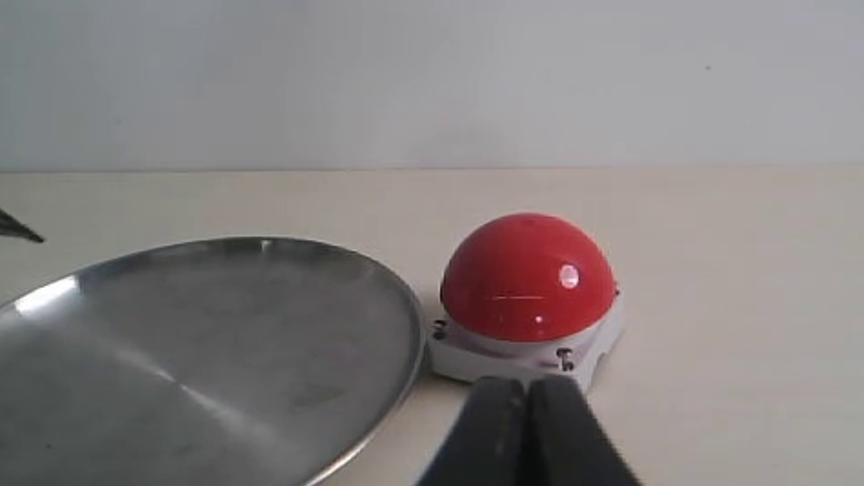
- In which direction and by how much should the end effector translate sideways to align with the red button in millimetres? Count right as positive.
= +7
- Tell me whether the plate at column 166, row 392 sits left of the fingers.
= yes
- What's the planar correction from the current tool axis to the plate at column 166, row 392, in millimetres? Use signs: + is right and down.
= (-184, +192)
